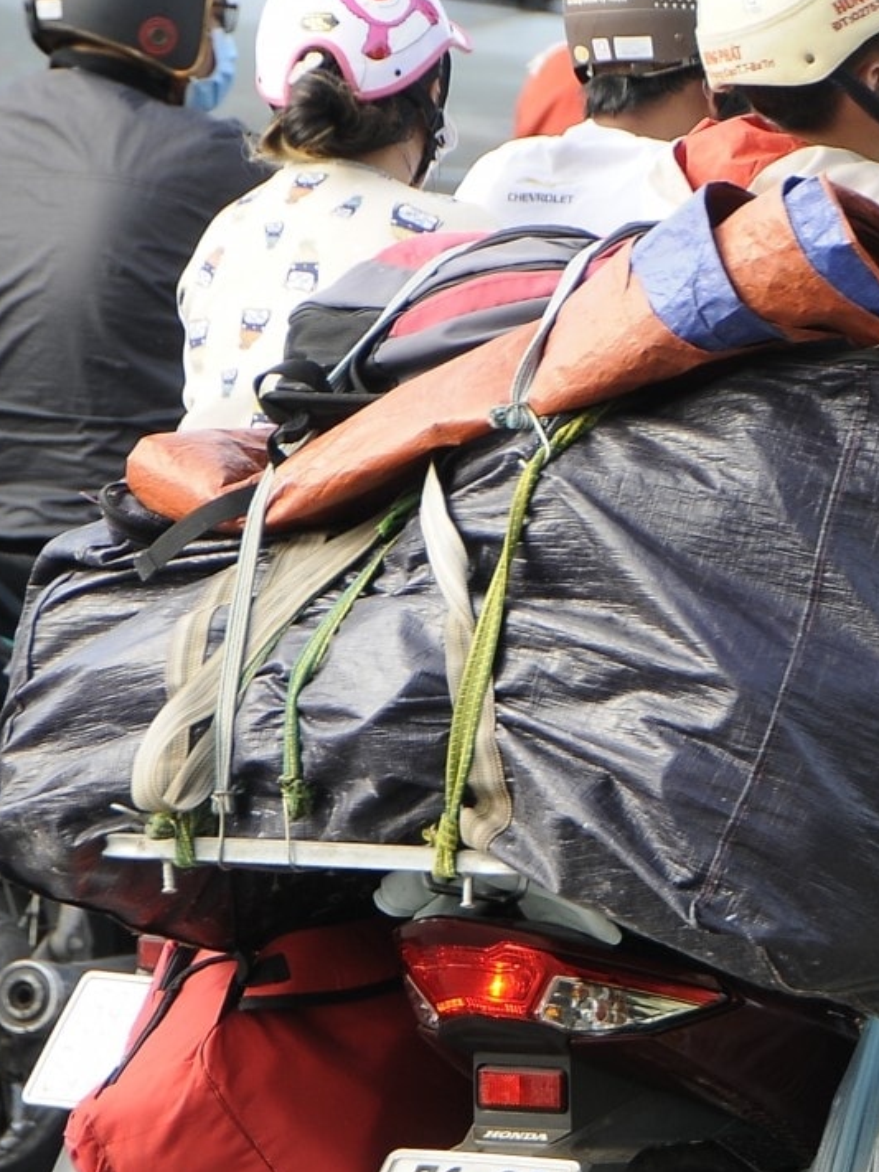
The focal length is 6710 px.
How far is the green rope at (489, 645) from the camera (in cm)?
558.6
